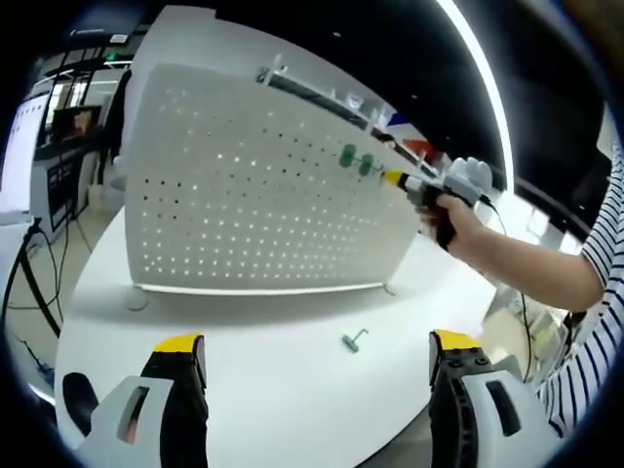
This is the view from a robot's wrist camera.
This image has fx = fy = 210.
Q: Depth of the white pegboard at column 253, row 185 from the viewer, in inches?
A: Around 12 inches.
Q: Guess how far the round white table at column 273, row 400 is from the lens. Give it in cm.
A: Around 22 centimetres.
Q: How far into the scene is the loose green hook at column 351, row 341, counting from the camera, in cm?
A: Around 37 centimetres.
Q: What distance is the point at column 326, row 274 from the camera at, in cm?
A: Around 49 centimetres.
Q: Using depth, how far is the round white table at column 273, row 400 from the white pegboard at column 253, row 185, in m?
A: Around 0.32 metres.
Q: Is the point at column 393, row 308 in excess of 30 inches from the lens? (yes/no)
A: No.
